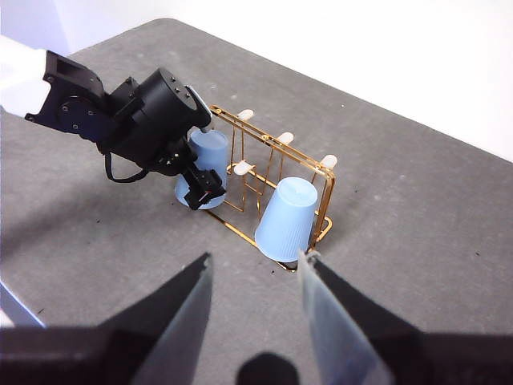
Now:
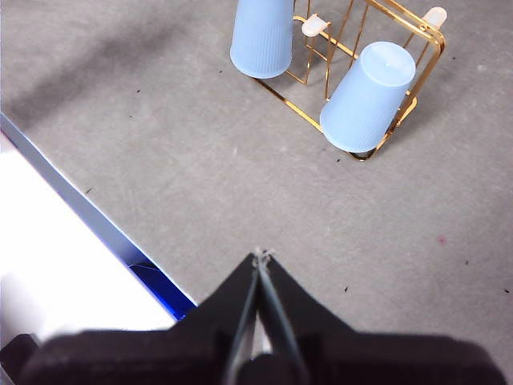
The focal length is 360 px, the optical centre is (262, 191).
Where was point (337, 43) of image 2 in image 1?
[265, 181]
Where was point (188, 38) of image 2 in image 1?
[146, 179]
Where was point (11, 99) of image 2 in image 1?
out of view
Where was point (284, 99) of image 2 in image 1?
[226, 223]
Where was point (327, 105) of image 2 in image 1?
[259, 226]
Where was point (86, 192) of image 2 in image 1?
[38, 313]
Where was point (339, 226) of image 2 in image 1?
[276, 330]
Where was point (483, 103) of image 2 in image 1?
[382, 223]
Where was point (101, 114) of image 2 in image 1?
[61, 241]
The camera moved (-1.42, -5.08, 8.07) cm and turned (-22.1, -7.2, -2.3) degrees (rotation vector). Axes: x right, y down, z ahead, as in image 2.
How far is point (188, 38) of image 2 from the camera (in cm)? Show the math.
Same point in image 1: (146, 179)
Lens distortion: small
With the camera's turn undone = (146, 179) rotated by (22.1, 7.2, 2.3) degrees = (190, 29)
Shift in y = 29 - 38 = -9 px, too small to triangulate
Estimated depth ≈ 54.4 cm
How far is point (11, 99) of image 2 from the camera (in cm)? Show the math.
Same point in image 1: out of view, so can't triangulate
Estimated depth ≈ 51.1 cm
